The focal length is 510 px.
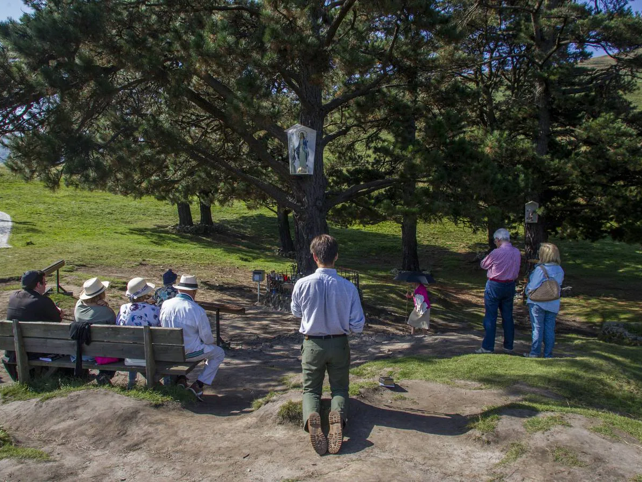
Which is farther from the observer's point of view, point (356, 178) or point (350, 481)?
point (356, 178)

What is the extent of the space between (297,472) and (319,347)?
99 cm

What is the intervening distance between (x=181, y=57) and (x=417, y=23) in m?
4.39

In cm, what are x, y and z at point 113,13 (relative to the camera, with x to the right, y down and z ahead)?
(-363, -398, 886)

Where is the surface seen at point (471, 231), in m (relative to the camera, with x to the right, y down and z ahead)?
(7.98, -0.53, 27.29)

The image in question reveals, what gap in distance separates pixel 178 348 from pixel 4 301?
6761 millimetres

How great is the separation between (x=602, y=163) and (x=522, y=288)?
4505 mm

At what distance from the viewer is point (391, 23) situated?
1041cm

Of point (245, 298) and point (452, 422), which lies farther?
point (245, 298)

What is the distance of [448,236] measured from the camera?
2736cm

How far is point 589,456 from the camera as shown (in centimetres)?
353

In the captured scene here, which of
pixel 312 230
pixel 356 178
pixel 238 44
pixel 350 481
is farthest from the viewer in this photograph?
pixel 356 178

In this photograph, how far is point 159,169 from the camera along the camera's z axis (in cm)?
1037

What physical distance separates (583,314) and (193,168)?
432 inches

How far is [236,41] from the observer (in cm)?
896

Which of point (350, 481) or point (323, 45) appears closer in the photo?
point (350, 481)

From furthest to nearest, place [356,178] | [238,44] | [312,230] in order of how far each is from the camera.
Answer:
1. [356,178]
2. [312,230]
3. [238,44]

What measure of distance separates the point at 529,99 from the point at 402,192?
25.9ft

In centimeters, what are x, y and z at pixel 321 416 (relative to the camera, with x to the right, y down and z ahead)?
(1, 151, 439)

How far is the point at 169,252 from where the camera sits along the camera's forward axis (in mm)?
17243

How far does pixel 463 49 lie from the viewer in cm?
1639

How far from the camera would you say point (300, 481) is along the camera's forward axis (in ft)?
11.3

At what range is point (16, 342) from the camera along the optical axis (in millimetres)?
5311
